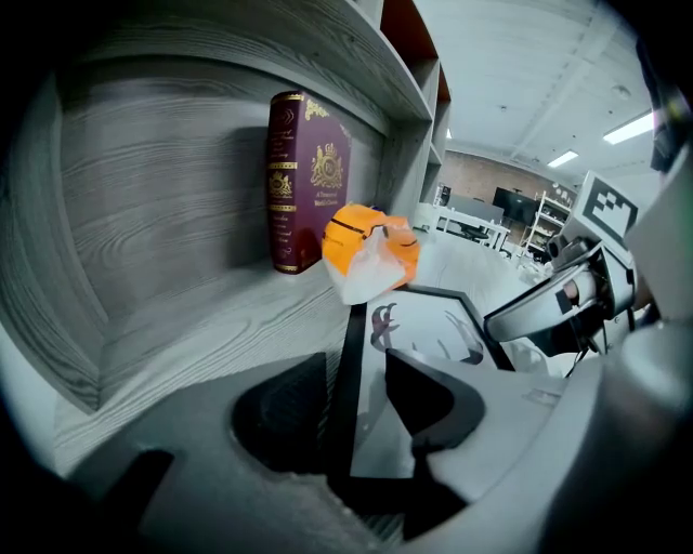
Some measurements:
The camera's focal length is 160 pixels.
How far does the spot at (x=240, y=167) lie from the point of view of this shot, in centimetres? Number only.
16.5
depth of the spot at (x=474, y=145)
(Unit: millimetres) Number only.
2772
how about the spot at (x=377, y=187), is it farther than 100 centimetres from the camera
No
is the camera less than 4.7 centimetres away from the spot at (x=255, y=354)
No
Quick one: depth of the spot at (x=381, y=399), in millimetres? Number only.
87
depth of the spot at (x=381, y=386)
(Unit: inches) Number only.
3.7
